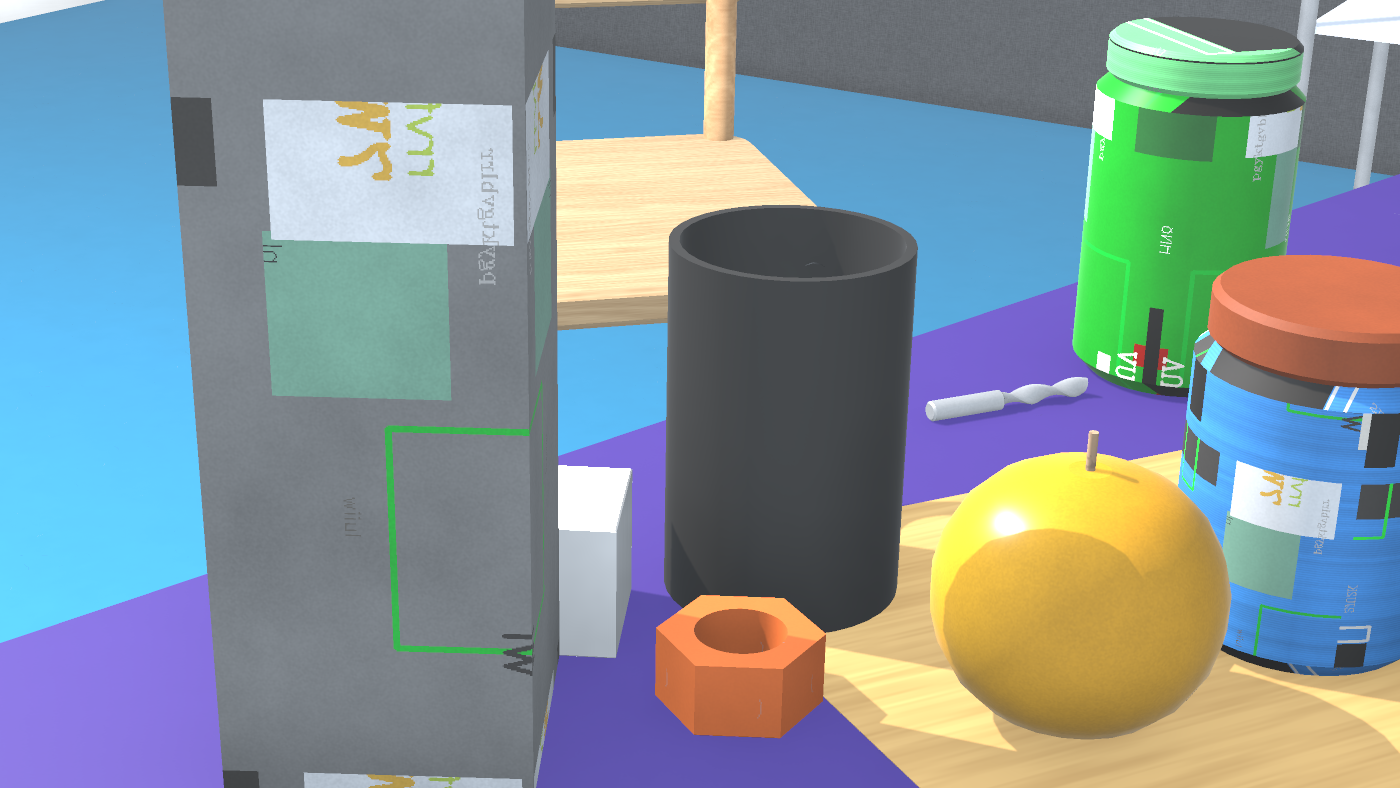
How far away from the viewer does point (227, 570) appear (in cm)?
48.2

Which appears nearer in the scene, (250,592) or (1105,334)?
(250,592)

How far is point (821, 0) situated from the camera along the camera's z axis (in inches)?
156.77

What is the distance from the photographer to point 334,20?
1.421 feet

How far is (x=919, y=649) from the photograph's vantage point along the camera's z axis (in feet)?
1.895

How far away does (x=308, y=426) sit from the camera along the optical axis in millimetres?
468

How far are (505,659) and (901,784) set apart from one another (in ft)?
0.343

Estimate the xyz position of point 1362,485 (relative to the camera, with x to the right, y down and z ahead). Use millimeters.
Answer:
(172, 24, 540)

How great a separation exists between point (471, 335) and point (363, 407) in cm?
3.0

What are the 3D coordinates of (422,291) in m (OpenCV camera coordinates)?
(-0.061, -0.022, 0.455)

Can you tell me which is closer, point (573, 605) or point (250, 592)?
point (250, 592)

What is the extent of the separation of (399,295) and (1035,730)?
196 millimetres

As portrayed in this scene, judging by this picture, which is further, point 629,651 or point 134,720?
point 629,651

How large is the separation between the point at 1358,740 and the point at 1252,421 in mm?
86

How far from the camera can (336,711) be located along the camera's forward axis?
495 millimetres

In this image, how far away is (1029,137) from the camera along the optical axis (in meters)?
3.722

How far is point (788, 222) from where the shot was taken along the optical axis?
1.990 feet
